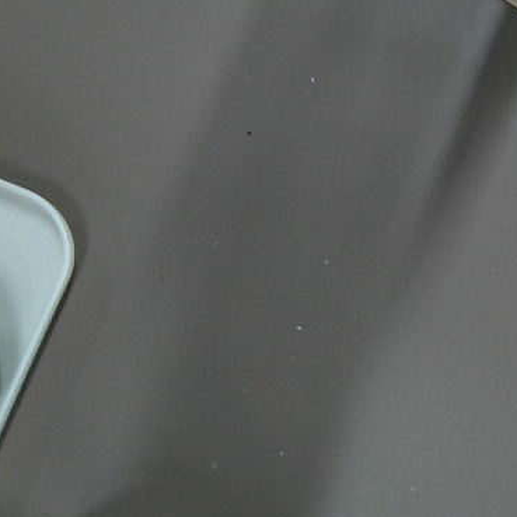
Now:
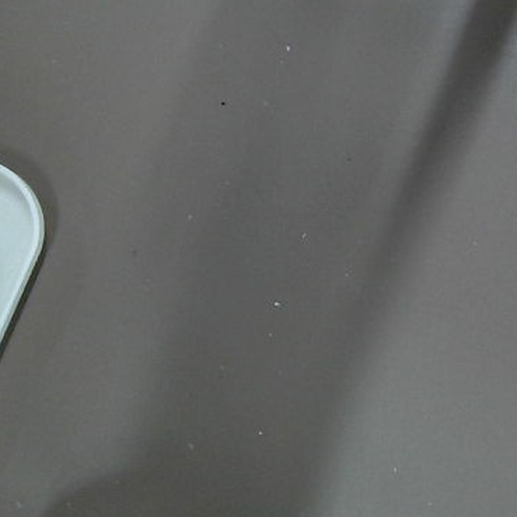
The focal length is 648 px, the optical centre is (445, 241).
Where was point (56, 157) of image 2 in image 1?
[87, 184]
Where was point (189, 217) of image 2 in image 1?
[215, 244]
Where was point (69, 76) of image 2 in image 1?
[99, 105]
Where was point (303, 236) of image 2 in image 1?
[325, 262]
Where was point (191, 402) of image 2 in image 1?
[215, 424]
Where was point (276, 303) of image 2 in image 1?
[298, 326]
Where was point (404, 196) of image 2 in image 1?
[423, 225]
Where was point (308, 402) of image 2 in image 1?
[329, 425]
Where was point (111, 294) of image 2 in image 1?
[138, 318]
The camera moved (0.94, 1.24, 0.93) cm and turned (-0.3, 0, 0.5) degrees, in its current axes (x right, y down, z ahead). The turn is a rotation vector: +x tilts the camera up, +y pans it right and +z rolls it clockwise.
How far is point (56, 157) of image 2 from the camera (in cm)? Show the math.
In image 1: (87, 184)
Lens distortion: small
Corrected for the turn = (87, 184) rotated by (0.3, 0, -0.5) degrees = (86, 184)
Shift in x = 86 - 56 = 30 px
Pixels from centre = 86 - 445 = -359 px
Depth = (focal length * move right - pixels from centre * move ahead) / shift = (648 * 0.94 - (-359) * 0.93) / 30 = (609.12 - (-333.87)) / 30 = 942.99 / 30 = 31.4 cm
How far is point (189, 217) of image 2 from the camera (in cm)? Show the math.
In image 1: (215, 244)
Lens distortion: small
Corrected for the turn = (215, 244) rotated by (0.3, 0, -0.5) degrees = (215, 243)
Shift in x = 215 - 189 = 26 px
Pixels from centre = 215 - 445 = -230 px
Depth = (focal length * move right - pixels from centre * move ahead) / shift = (648 * 0.94 - (-230) * 0.93) / 26 = (609.12 - (-213.9)) / 26 = 823.02 / 26 = 31.7 cm
